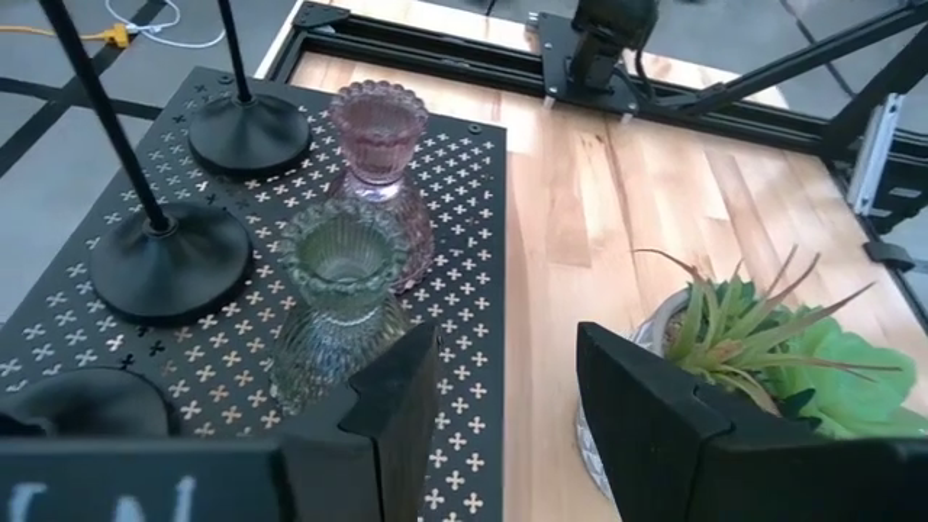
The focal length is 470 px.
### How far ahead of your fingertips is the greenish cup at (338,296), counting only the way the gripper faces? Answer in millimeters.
33 mm ahead.

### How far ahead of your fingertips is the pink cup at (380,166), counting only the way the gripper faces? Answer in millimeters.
97 mm ahead.

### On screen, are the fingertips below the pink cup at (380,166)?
Yes.

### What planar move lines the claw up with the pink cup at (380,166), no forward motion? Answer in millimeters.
Translate 46 mm left and 28 mm up.

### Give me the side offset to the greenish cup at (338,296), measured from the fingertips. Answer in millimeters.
I'd say 49 mm left.

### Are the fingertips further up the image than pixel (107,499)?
Yes.

